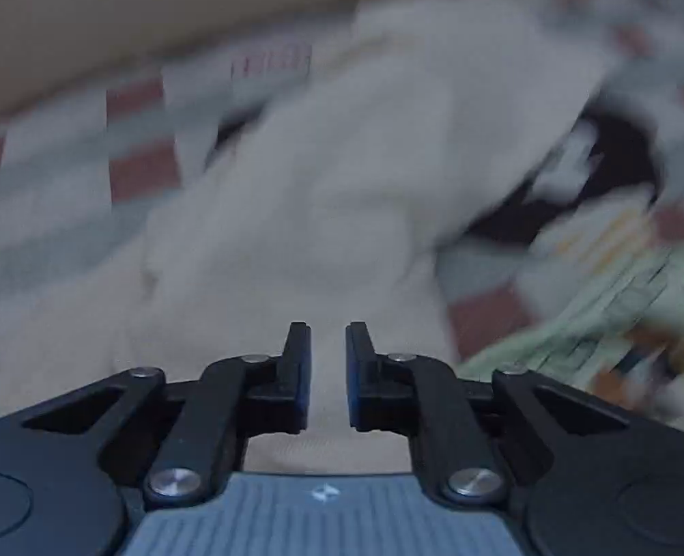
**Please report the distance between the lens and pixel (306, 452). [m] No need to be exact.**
0.28 metres

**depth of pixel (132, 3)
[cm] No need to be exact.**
49 centimetres

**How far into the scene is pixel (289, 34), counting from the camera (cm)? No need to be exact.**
55 centimetres

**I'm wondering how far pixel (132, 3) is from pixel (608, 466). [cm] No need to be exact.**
60 centimetres

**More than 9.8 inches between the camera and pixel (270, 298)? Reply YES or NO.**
YES

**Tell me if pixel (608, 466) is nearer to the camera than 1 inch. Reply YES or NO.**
NO

